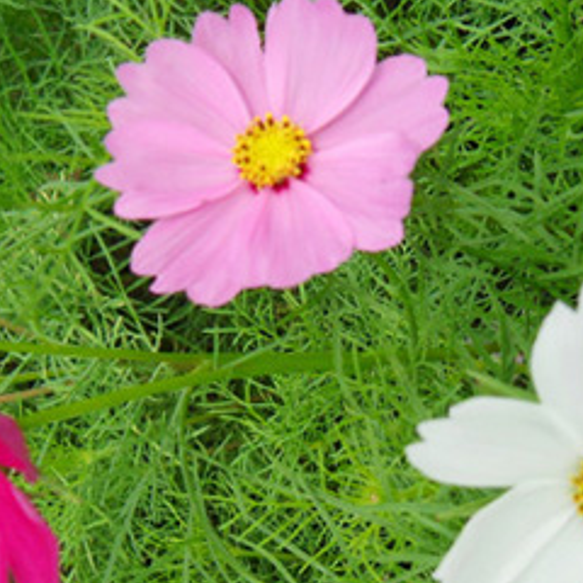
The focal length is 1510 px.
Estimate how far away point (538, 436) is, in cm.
22.3
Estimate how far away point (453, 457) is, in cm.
21.9
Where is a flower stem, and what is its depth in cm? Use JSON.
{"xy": [200, 377], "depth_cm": 25.2}
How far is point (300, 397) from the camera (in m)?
0.359
